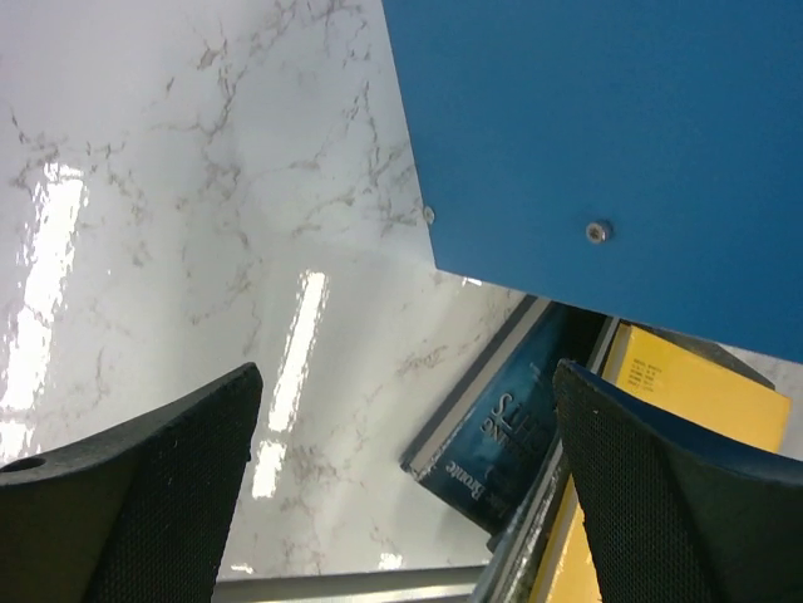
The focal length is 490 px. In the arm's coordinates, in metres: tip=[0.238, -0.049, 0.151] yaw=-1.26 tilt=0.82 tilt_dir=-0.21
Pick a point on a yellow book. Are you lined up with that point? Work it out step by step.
Yellow book: at (656, 371)
Where the gripper would land if it went straight down: (283, 295)
Error right in the image ≈ 0.195 m
Error up in the image ≈ -0.049 m
Image right, in the arm's axes = (cos(yaw), sin(yaw)) = (cos(-1.26), sin(-1.26)) = (0.306, -0.952)
Image up, in the arm's axes = (-sin(yaw), cos(yaw)) = (0.952, 0.306)
Move = error right × image right + error up × image up = 0.195 × (0.306, -0.952) + (-0.049) × (0.952, 0.306) = (0.013, -0.201) m
New position = tip + move = (0.238, -0.049) + (0.013, -0.201) = (0.251, -0.250) m
Distance to move = √(0.013² + (-0.201)²) = 0.201 m
Lined up (within 0.02 m)? 0.201 ≥ 0.02, so no
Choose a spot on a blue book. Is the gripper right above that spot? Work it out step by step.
Blue book: at (478, 452)
Where the gripper would land if it went straight down: (283, 295)
Error right in the image ≈ 0.119 m
Error up in the image ≈ -0.115 m
Image right, in the arm's axes = (cos(yaw), sin(yaw)) = (cos(-1.26), sin(-1.26)) = (0.306, -0.952)
Image up, in the arm's axes = (-sin(yaw), cos(yaw)) = (0.952, 0.306)
Move = error right × image right + error up × image up = 0.119 × (0.306, -0.952) + (-0.115) × (0.952, 0.306) = (-0.073, -0.148) m
New position = tip + move = (0.238, -0.049) + (-0.073, -0.148) = (0.165, -0.197) m
Distance to move = √((-0.073)² + (-0.148)²) = 0.165 m
Lined up (within 0.02 m)? 0.165 ≥ 0.02, so no
